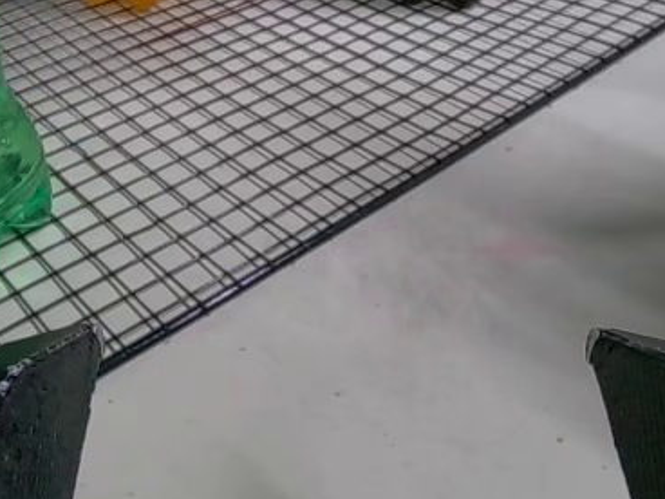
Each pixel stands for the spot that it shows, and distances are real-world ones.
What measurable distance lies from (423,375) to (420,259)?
44 millimetres

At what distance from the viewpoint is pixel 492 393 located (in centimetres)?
17.7

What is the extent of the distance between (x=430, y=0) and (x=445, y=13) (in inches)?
0.63

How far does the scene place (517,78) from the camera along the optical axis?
29.8 centimetres

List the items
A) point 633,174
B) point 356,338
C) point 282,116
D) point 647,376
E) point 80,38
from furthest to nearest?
1. point 80,38
2. point 282,116
3. point 633,174
4. point 356,338
5. point 647,376

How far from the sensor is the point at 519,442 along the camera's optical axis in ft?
0.545

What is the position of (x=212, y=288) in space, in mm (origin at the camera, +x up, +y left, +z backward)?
(-11, 35, -209)

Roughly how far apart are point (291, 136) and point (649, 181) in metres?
0.124

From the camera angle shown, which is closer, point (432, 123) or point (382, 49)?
point (432, 123)

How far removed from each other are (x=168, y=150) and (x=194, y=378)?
0.113 meters

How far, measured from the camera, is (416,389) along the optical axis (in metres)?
0.178

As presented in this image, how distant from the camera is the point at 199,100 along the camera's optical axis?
0.292m

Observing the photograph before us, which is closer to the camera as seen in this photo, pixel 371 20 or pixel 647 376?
pixel 647 376

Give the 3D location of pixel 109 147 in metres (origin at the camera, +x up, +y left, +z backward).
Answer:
(0.039, 0.085, -0.270)

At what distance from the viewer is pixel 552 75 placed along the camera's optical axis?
299 millimetres

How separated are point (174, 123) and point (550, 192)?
14.2cm

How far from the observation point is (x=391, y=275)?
0.210m

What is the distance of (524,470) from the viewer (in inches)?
6.30

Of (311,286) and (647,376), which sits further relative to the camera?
(311,286)

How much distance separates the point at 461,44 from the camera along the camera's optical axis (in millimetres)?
321

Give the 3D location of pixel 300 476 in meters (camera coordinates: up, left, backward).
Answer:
(-0.051, 0.007, -0.159)

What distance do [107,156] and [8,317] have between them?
3.29 inches

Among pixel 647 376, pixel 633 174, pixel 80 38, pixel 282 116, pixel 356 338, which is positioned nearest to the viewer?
pixel 647 376
